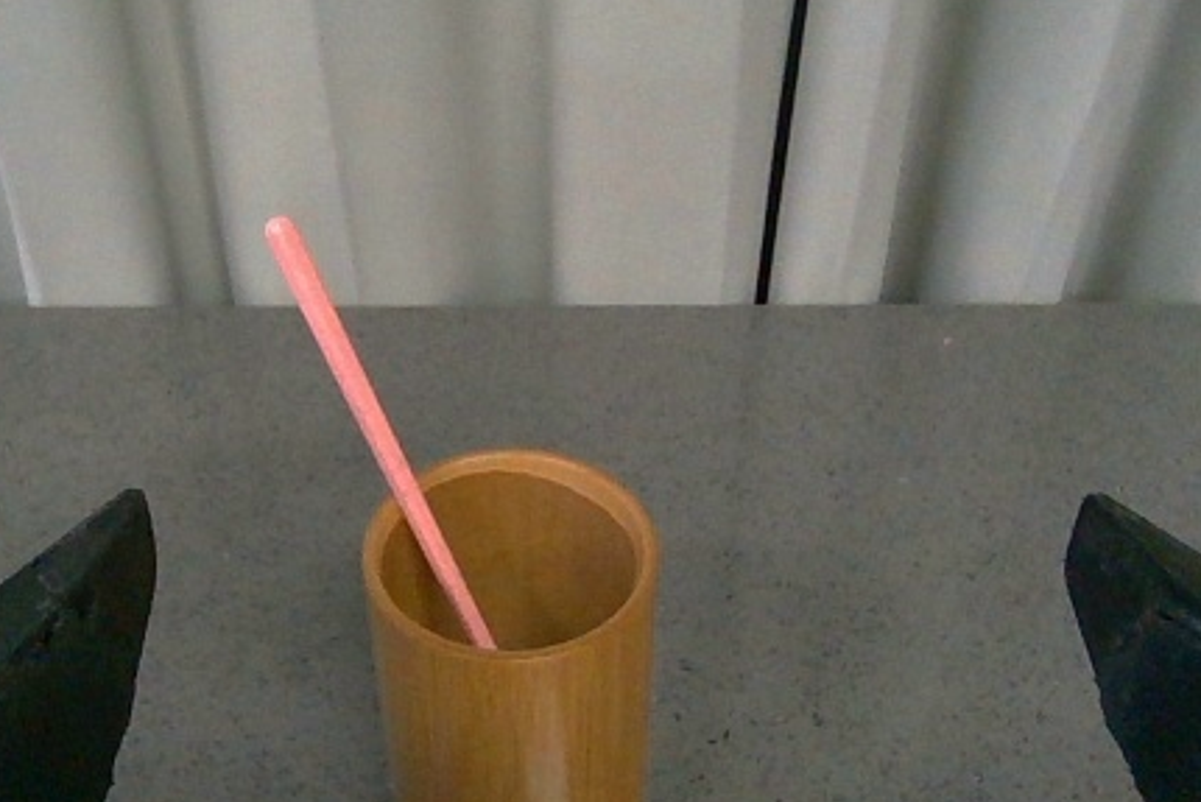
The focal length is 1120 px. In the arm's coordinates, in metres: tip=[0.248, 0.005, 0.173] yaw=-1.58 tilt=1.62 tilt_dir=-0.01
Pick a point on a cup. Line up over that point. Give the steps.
Cup: pixel (512, 741)
Where the gripper would land: below the picture
Error right in the picture: about -0.010 m
Error up in the picture: about 0.124 m
Picture right, in the arm's axes = (cos(yaw), sin(yaw)) = (cos(-1.58), sin(-1.58)) = (-0.009, -1.000)
Picture up, in the arm's axes = (-sin(yaw), cos(yaw)) = (1.000, -0.009)
Move = error right * picture right + error up * picture up = -0.010 * (-0.009, -1.000) + 0.124 * (1.000, -0.009) = (0.124, 0.009) m
Target = tip + move = (0.248, 0.005) + (0.124, 0.009) = (0.372, 0.014) m
Length of the move = sqrt(0.124^2 + 0.009^2) = 0.124 m
Lined up already (within 0.02 m)? 0.124 >= 0.02, so no
